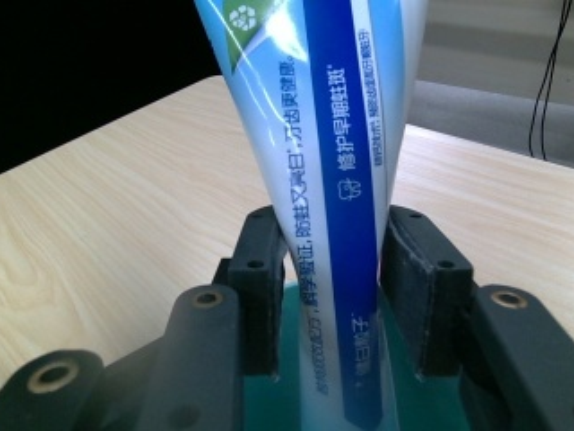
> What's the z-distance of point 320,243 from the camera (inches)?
Roughly 3.5 in.
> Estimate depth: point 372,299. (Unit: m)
Roughly 0.091 m.
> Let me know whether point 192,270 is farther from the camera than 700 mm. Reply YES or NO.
NO.
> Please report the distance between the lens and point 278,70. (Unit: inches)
Roughly 3.2 in.
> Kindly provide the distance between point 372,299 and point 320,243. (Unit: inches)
Roughly 0.7 in.
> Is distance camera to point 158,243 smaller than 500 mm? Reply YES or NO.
YES.
